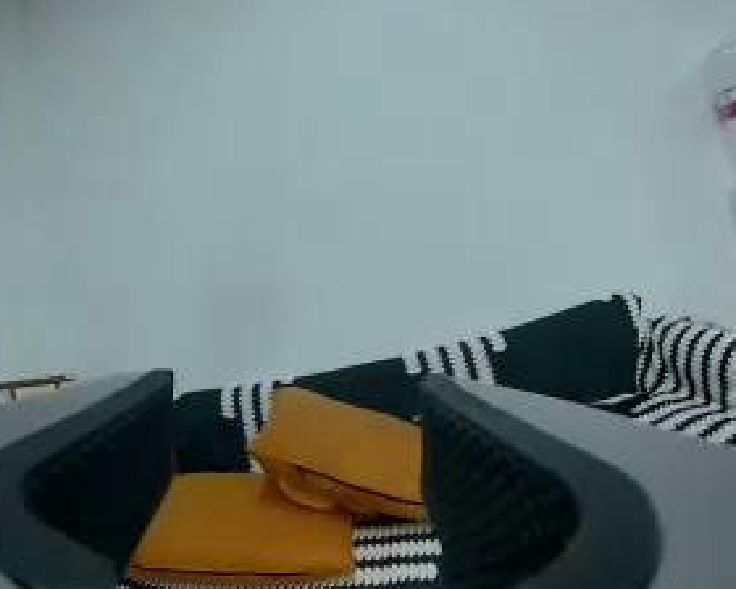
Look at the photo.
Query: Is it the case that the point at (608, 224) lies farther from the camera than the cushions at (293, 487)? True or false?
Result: True.
